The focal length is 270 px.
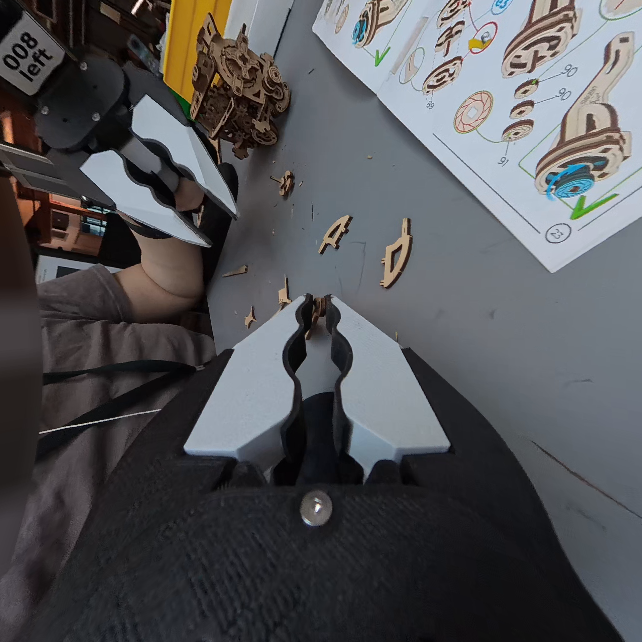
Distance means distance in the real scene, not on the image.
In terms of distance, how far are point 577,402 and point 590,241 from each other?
48mm

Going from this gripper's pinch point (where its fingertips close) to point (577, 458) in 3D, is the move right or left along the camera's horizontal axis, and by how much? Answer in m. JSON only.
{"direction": "right", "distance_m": 0.077}

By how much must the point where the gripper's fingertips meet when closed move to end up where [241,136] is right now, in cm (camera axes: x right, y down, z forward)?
(-8.3, -18.1, 13.2)

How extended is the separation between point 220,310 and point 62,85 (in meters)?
0.261

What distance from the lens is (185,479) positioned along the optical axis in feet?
0.191

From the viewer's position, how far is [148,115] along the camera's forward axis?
17.7cm

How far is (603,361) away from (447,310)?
0.049 metres

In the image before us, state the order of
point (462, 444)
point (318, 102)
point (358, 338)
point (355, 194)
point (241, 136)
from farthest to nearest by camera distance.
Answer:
point (241, 136) → point (318, 102) → point (355, 194) → point (358, 338) → point (462, 444)

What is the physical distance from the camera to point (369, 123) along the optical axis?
0.169 m

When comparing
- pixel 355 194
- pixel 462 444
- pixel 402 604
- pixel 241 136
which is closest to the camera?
pixel 402 604

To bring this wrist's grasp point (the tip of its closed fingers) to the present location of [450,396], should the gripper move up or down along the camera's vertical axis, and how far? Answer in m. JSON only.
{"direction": "down", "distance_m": 0.035}

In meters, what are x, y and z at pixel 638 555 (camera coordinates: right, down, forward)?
(0.080, 0.059, 0.068)

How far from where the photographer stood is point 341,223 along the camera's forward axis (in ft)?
0.586

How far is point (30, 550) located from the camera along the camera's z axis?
20.0cm

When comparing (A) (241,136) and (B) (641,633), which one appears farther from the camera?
(A) (241,136)

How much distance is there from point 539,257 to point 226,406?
11.1 centimetres

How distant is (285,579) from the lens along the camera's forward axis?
1.65 inches

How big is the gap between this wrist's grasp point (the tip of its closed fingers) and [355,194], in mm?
75

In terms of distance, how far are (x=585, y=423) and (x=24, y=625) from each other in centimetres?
34.3

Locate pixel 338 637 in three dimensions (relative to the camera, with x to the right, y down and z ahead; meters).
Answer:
(0.002, 0.044, 0.037)

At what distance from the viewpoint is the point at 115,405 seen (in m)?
0.285

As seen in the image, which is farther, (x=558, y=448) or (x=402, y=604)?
(x=558, y=448)

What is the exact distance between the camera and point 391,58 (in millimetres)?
153

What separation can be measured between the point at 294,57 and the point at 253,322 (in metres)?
0.275

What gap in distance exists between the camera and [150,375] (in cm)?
33.1

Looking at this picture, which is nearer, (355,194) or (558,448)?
(558,448)

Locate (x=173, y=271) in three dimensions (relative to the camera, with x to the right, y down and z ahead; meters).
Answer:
(-0.230, -0.077, 0.418)
